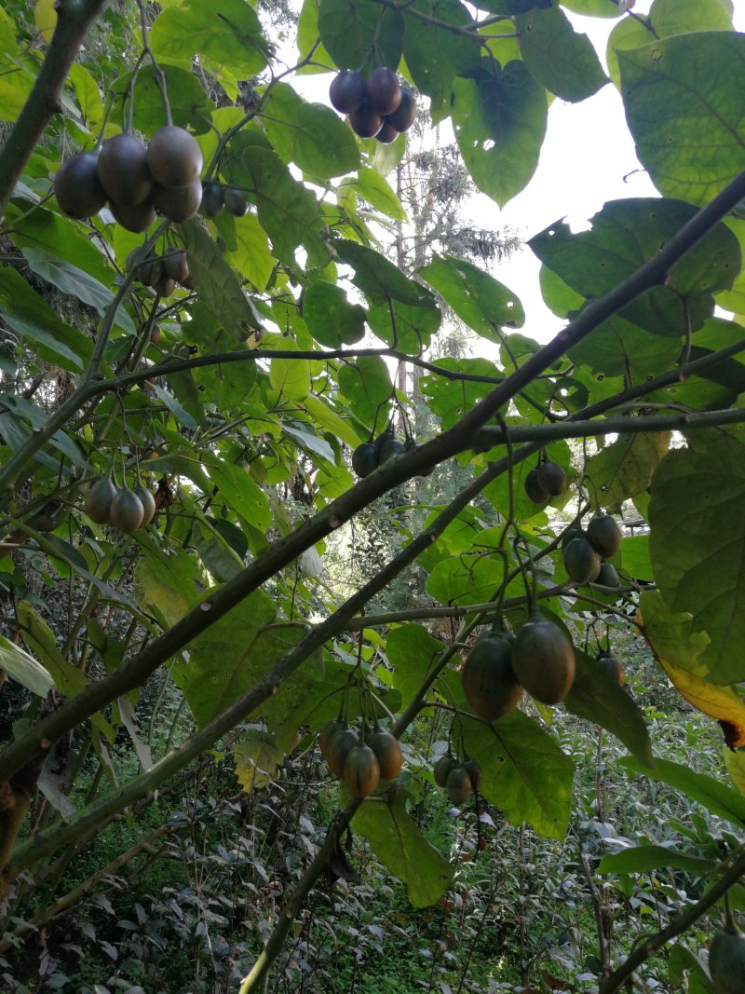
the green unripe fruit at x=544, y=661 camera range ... 71cm.
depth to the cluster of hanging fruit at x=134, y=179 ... 78cm.
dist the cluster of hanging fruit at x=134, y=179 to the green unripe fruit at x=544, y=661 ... 49cm.
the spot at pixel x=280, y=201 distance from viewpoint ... 97cm.
